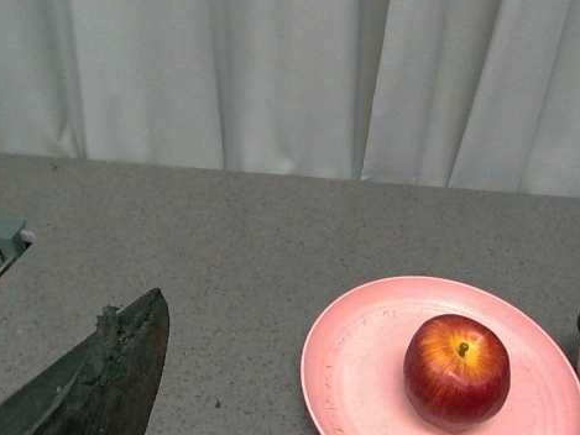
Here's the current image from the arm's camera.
**Question:** Depth of the spot at pixel (268, 412) from the viewer? (in millimetres)
**Answer:** approx. 395 millimeters

**Question:** Which is the far one, the spot at pixel (513, 3) or the spot at pixel (383, 137)?
**Answer:** the spot at pixel (383, 137)

**Question:** Looking at this photo, what's the depth of the spot at pixel (330, 82)? (in millimetres)
**Answer:** approx. 637 millimeters

**Question:** Do you think the spot at pixel (189, 137) or the spot at pixel (147, 398) is closer to the camera?
**Answer:** the spot at pixel (147, 398)

